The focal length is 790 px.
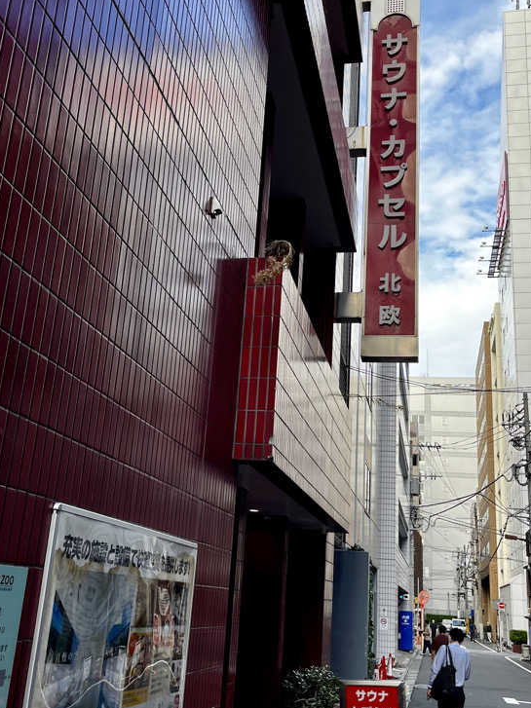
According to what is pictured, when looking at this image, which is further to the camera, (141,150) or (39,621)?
(141,150)

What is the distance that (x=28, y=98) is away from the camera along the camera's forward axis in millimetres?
3573

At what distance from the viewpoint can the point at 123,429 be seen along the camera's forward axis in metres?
4.91

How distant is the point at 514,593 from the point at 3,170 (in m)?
71.6

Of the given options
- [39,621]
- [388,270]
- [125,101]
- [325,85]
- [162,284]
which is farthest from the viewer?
[388,270]

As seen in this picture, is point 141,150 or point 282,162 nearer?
point 141,150

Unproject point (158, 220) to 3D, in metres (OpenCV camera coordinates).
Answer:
(-0.75, -0.93, 5.47)

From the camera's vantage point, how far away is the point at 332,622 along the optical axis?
1909cm

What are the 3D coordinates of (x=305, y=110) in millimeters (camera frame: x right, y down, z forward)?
(570, -3481, 11192)

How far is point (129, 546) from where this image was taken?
481 centimetres

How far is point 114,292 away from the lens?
4677 millimetres

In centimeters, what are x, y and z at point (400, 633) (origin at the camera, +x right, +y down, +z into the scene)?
(723, 1491, 4304)

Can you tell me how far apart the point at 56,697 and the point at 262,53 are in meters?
7.02

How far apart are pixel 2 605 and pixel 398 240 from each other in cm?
1092

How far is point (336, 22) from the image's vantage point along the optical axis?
14.6 metres

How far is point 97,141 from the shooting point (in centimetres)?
436

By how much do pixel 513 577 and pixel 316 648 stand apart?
198ft

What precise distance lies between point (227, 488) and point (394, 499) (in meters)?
26.0

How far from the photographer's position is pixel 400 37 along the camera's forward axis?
14423 millimetres

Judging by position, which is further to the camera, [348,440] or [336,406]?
[348,440]

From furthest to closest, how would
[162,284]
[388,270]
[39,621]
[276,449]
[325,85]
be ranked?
[388,270] > [325,85] > [276,449] > [162,284] > [39,621]

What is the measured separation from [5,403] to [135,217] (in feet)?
6.29

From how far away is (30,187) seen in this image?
3609mm
